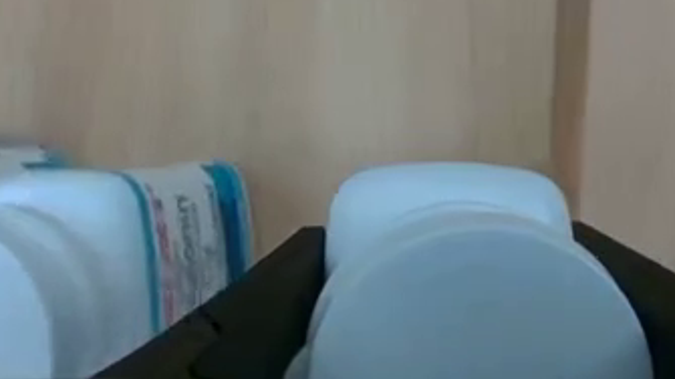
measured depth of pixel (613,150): 0.293 metres
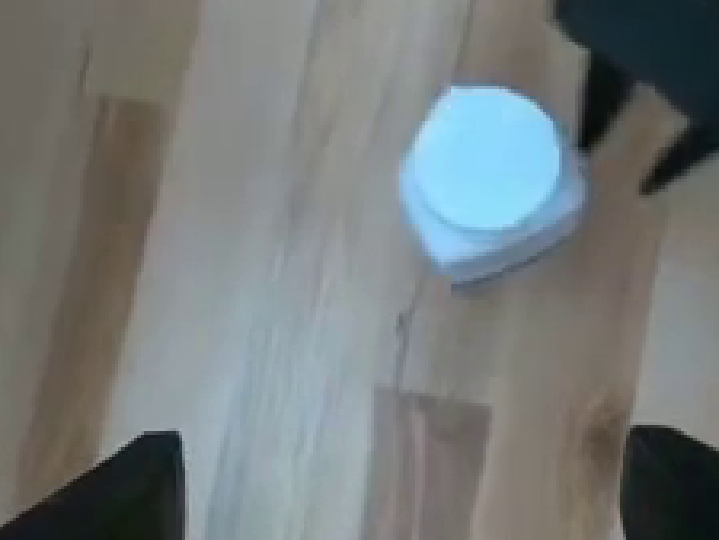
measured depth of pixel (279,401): 0.355 metres
